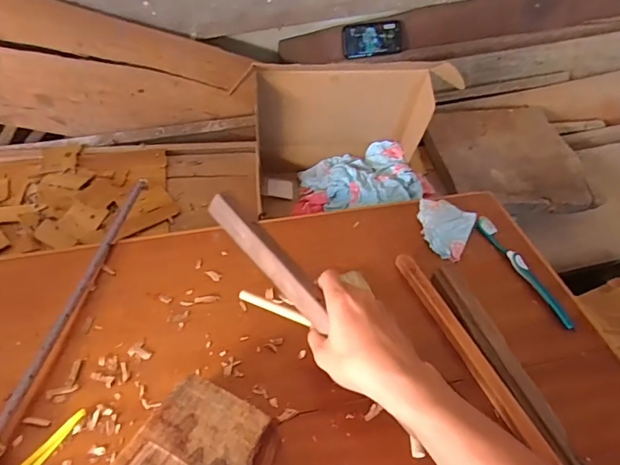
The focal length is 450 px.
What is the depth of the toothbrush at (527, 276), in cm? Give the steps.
Edge pixels: (477, 217), (574, 326)
Actual size across the line of sight ≈ 19.3 cm
Apparent size = √((574 - 477)² + (326 - 217)²) = 146 px
Depth = focal length × actual size / apparent size = 450 × 19.3 / 146 = 59.5 cm
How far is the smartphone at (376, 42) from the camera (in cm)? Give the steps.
Edge pixels: (342, 43), (403, 36)
Actual size across the line of sight ≈ 16.0 cm
Apparent size = √((403 - 342)² + (43 - 36)²) = 61 px
Depth = focal length × actual size / apparent size = 450 × 16.0 / 61 = 118.0 cm
